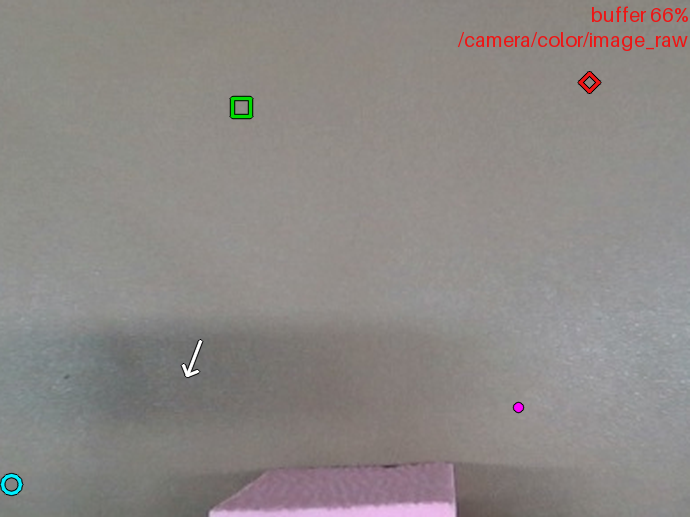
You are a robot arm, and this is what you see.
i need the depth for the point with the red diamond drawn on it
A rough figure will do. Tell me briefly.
Maybe 227 mm.
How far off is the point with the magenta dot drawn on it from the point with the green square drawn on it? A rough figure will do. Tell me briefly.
Best guess: 136 mm.
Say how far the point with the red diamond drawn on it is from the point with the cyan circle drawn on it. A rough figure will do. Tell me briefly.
approx 232 mm
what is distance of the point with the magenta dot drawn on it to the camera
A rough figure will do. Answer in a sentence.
The depth is 213 mm.
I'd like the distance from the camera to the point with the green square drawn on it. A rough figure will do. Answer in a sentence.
I'd estimate 242 mm.
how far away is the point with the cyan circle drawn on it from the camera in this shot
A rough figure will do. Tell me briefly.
About 232 mm from the camera.
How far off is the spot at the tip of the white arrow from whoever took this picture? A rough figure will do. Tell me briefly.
Depth: 230 mm.
